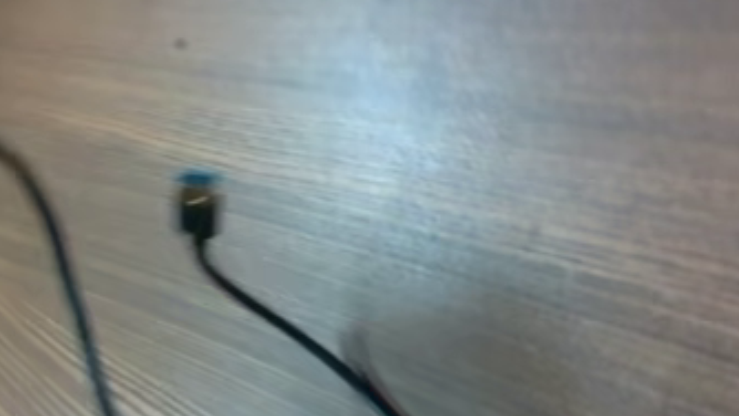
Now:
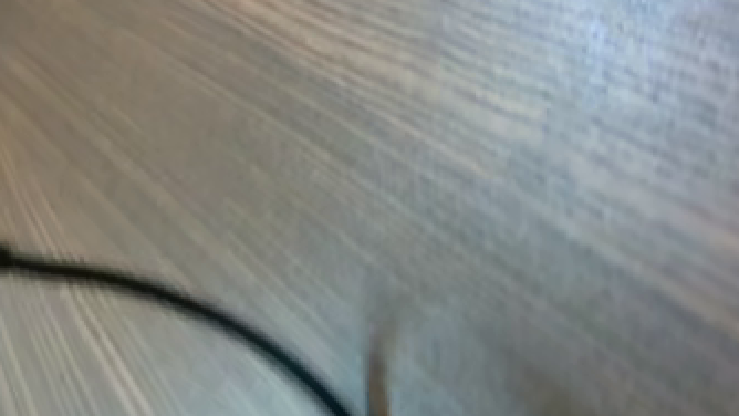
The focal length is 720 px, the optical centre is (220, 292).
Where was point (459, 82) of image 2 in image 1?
[351, 172]
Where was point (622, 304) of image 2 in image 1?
[458, 254]
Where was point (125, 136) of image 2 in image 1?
[119, 253]
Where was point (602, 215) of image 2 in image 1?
[439, 217]
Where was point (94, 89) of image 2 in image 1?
[83, 228]
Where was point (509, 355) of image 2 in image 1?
[413, 298]
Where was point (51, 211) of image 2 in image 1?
[56, 323]
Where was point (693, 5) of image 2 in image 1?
[452, 119]
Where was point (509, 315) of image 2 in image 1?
[408, 278]
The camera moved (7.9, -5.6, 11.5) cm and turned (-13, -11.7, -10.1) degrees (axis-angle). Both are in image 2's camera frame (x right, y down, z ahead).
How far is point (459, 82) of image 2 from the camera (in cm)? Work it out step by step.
Match in image 1: (351, 172)
Lens distortion: small
Without the rotation = (351, 172) rotated by (13, 11.7, 10.1) degrees = (563, 23)
Disparity in x = 563 - 459 = 104 px
Pixels from centre = 563 - 220 = 343 px
Depth = (focal length * move right - pixels from centre * move ahead) / disparity = (720 * 7.9 - 343 * 11.5) / 104 = (5688 - 3944.5) / 104 = 1743.5 / 104 = 16.8 cm
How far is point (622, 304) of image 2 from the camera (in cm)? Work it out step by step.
Match in image 1: (458, 254)
Lens distortion: small
Without the rotation = (458, 254) rotated by (13, 11.7, 10.1) degrees = (666, 137)
Disparity in y = 137 - 304 = -167 px
Pixels from centre = 137 - 292 = -155 px
Depth = (focal length * move down - pixels from centre * move ahead) / disparity = (720 * (-5.6) - (-155) * 11.5) / (-167) = (-4032 - (-1782.5)) / (-167) = -2249.5 / (-167) = 13.5 cm
